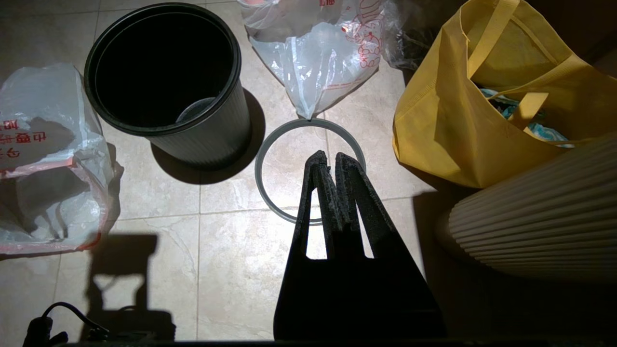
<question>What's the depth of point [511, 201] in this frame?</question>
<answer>about 0.429 meters</answer>
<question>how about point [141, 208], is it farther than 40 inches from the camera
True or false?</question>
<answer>false</answer>
